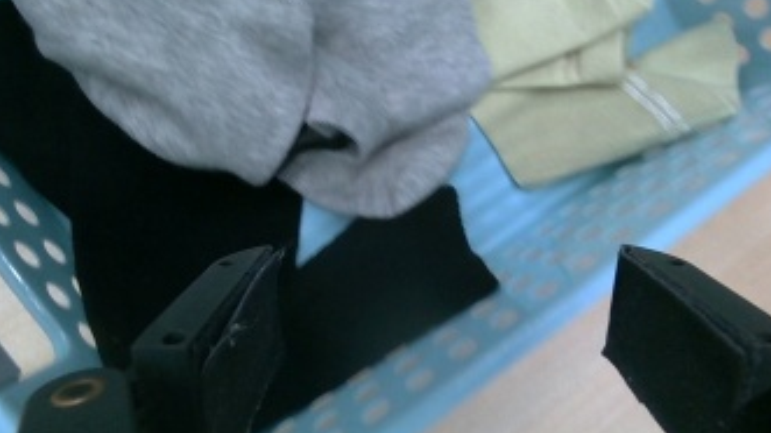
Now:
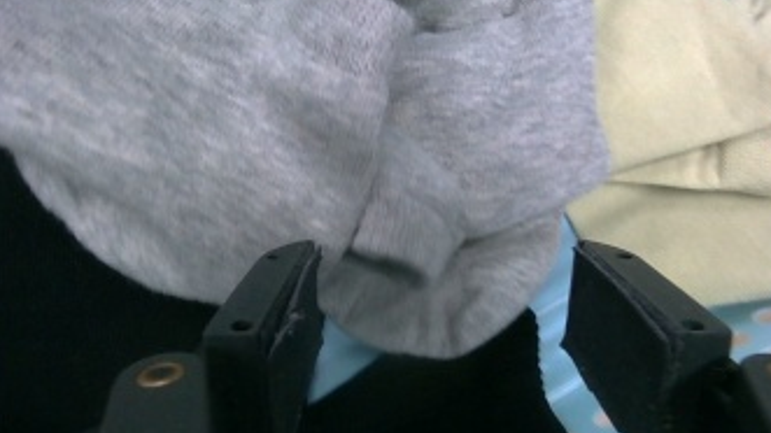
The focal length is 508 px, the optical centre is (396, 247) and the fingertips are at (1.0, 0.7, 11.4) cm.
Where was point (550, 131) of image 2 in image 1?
[442, 49]
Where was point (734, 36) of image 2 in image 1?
out of view
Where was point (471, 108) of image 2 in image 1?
[381, 36]
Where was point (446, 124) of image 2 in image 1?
[365, 49]
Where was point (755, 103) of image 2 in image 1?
[594, 18]
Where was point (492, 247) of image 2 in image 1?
[413, 138]
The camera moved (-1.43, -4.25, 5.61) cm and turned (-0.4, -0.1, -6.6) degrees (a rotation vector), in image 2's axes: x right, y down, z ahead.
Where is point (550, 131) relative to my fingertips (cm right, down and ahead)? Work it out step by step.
Same point in image 1: (442, 49)
Lens distortion: small
Without the rotation = (442, 49) rotated by (0.4, 0.1, 6.6) degrees = (466, 52)
Shift in x = 466 − 550 = -84 px
Pixels from centre = 466 − 396 = 70 px
Depth = (focal length × move right − pixels from centre × move ahead) ÷ shift = (508 × (-1.43) − 70 × 5.61) ÷ (-84) = (-726.44 − 392.7) ÷ (-84) = -1119.14 ÷ (-84) = 13.3 cm
Right of the camera = (x − centre x) × depth ÷ focal length = (550 − 396) × 13.3 ÷ 508 = 4.0 cm
Down from the camera = (y − centre y) × depth ÷ focal length = (131 − 247) × 13.3 ÷ 508 = -3.0 cm
From the fingertips = (right, down, depth) − fingertips = (4.0, -3.0, 13.3) − (1.0, 0.7, 11.4) = (3.0, -3.7, 1.9) cm
Is that point where the fingertips would close? no
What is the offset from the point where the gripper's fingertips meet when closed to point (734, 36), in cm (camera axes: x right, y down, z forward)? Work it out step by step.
Same point in image 1: out of view, so can't triangulate
Estimated depth ≈ 14.9 cm
Right of the camera ≈ 10.1 cm
Down from the camera ≈ -6.3 cm
From the fingertips = (right, down, depth) − fingertips = (10.1, -6.3, 14.9) − (1.0, 0.7, 11.4) = (9.1, -7.0, 3.5) cm
Is that point where the fingertips would close? no
